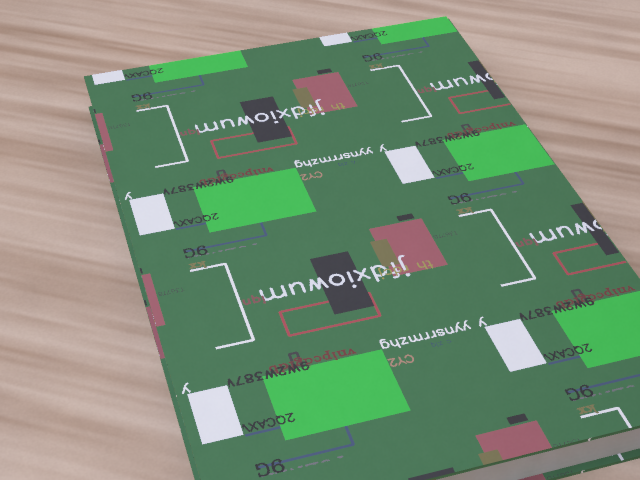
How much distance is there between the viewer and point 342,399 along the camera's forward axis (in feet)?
0.950

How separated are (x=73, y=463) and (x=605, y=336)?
0.132 m

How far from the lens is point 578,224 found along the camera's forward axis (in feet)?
1.105

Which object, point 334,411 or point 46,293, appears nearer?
point 334,411

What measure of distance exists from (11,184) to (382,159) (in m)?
0.111

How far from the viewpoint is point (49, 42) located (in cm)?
43.0

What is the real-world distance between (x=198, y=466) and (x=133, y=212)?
9.1 cm

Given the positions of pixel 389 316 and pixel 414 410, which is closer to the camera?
pixel 414 410

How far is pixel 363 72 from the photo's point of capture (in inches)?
15.46

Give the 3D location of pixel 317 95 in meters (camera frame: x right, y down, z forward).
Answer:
(-0.001, -0.045, 0.383)

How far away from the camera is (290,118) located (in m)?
0.374

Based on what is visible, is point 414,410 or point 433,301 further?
point 433,301

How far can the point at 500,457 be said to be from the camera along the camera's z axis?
10.89 inches

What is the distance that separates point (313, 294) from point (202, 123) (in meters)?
0.082

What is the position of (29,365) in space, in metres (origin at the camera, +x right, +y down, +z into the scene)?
(-0.074, 0.032, 0.315)

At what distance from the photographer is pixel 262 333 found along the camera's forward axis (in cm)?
30.6

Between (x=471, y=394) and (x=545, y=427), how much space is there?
0.062ft

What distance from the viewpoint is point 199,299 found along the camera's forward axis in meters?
0.315

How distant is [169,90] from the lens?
0.386 metres

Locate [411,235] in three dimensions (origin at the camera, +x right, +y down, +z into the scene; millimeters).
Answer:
(25, -1, 333)

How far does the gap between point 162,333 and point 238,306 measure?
0.021 metres

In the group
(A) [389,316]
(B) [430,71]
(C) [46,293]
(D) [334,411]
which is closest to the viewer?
(D) [334,411]

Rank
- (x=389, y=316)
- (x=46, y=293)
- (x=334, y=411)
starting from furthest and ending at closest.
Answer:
(x=46, y=293) → (x=389, y=316) → (x=334, y=411)
